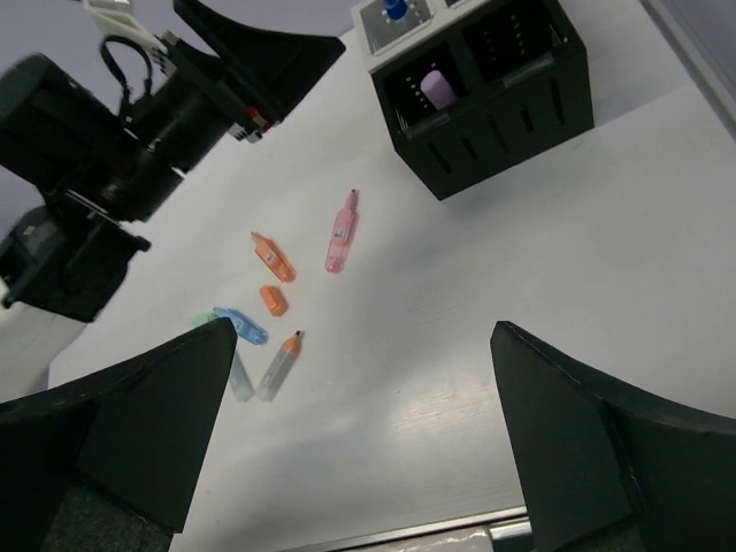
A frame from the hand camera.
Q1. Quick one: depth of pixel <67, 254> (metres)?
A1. 0.300 metres.

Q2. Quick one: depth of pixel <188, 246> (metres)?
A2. 0.749 metres.

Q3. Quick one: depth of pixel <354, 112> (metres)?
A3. 0.657 metres.

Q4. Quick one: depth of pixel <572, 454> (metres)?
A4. 0.088 metres.

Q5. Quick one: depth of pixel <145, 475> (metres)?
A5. 0.095 metres.

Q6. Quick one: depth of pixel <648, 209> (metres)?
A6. 0.445 metres.

